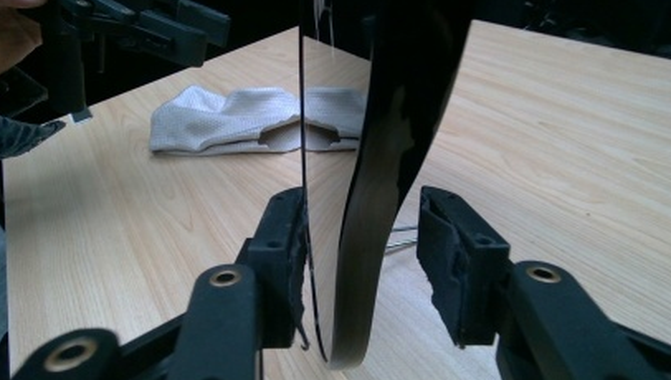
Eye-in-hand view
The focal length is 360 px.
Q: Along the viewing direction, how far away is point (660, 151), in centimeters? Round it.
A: Looks like 28 centimeters.
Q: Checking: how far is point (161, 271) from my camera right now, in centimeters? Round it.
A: Point (161, 271) sits about 25 centimeters away.
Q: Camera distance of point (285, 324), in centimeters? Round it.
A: It's 8 centimeters away.
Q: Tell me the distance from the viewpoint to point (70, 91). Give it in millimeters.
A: Looks like 273 millimeters.
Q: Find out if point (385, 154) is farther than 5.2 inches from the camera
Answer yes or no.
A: no
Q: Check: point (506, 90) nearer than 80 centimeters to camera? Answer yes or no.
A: yes
